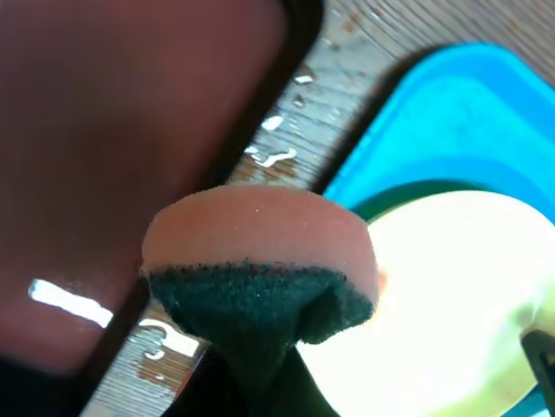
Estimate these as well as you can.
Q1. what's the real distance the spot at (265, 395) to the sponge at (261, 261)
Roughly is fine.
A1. It's about 2 cm.

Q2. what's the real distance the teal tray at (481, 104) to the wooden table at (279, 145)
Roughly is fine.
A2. It's about 12 cm.

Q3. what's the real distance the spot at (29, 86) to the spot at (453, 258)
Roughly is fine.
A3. It's about 27 cm.

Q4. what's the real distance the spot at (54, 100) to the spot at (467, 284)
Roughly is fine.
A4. It's about 27 cm.

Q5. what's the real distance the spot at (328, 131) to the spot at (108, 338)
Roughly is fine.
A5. It's about 18 cm.

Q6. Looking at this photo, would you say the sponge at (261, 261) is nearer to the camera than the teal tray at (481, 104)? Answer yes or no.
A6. yes

